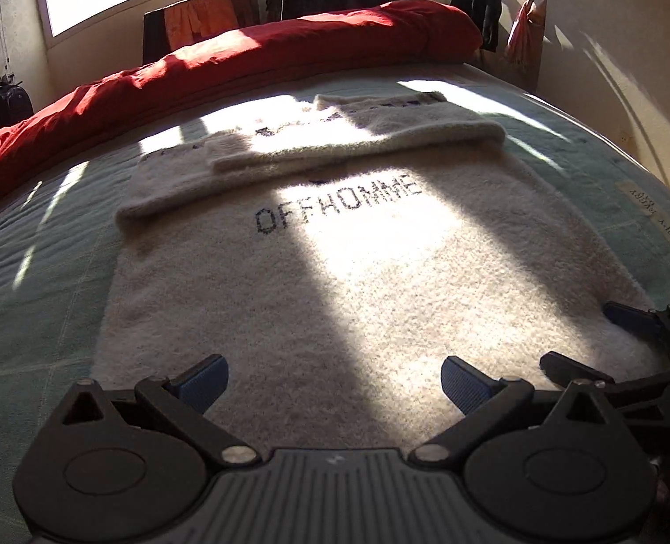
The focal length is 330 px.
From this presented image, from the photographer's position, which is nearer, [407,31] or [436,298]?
[436,298]

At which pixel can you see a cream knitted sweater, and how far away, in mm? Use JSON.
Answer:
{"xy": [338, 265], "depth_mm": 236}

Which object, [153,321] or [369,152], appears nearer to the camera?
[153,321]

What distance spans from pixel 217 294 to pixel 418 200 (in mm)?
186

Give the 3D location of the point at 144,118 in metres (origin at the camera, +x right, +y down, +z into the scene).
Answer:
(-0.451, -0.368, 0.627)

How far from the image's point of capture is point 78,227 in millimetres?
347

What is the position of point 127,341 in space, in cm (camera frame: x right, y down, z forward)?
(-14.7, 4.8, 19.6)

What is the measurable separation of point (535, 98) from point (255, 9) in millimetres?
1622

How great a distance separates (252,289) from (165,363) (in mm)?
80

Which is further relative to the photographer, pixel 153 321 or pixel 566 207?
pixel 566 207

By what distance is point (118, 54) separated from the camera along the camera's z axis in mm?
1514

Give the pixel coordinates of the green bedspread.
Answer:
[43,256]

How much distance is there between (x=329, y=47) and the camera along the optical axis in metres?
0.683

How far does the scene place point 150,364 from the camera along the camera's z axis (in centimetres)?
18.3

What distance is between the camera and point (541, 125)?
0.473 m

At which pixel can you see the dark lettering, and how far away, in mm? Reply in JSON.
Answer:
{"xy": [336, 202], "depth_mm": 287}

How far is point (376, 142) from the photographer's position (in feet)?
1.065

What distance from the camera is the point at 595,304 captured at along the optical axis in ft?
0.647

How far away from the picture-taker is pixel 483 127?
338 mm

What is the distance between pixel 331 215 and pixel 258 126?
21.3 cm
